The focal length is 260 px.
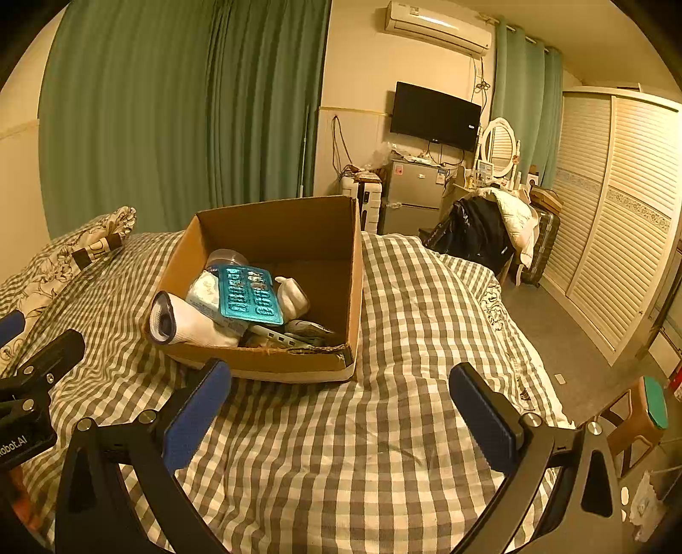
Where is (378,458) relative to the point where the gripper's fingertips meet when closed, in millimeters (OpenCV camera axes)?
(28, 99, 43)

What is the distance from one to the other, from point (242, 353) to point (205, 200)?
2192 mm

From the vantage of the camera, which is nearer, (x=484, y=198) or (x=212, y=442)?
(x=212, y=442)

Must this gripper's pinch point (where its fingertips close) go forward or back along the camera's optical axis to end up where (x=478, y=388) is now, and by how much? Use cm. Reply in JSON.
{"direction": "back", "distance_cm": 5.3}

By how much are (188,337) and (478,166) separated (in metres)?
2.221

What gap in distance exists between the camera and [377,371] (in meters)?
0.257

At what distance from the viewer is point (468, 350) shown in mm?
262

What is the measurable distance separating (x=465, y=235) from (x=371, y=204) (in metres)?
0.758

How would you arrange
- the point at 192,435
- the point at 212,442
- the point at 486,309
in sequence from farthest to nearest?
1. the point at 486,309
2. the point at 212,442
3. the point at 192,435

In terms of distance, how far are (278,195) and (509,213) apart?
177.0 cm

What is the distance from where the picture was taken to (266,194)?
2.046 metres

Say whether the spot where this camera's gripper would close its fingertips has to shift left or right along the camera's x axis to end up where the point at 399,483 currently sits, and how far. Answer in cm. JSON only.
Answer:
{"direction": "right", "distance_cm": 4.1}

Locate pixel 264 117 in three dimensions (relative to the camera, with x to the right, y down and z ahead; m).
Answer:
(-0.611, -1.344, 1.726)

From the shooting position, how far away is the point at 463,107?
157.6cm

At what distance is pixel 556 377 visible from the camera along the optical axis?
1.086 m

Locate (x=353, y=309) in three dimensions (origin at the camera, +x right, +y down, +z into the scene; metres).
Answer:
(0.010, 0.020, 0.217)

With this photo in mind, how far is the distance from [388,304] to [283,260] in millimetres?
163

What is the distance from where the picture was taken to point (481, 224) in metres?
1.008

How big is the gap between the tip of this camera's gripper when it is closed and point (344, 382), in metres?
0.155

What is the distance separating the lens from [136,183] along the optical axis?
39.05 inches

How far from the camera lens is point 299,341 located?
0.721 ft

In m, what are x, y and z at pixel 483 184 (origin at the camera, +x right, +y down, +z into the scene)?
(1.118, -0.791, 1.737)

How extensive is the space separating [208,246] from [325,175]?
6.044ft

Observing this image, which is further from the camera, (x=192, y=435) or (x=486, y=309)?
(x=486, y=309)

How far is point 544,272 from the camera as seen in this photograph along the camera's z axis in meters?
1.974

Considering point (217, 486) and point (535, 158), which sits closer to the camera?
point (217, 486)

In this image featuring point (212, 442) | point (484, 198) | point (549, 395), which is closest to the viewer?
point (212, 442)
